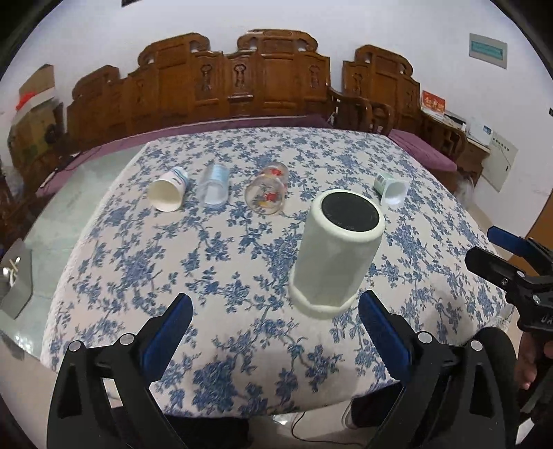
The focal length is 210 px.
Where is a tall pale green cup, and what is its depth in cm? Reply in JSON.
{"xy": [337, 252], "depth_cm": 16.9}
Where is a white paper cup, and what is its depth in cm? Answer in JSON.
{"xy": [168, 189], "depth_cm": 35.1}
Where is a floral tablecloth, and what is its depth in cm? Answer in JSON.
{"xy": [221, 276], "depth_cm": 28.2}
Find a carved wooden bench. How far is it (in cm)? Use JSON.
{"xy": [242, 83], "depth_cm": 110.8}
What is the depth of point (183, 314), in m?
0.10
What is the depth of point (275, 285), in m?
0.28
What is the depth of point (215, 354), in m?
0.21
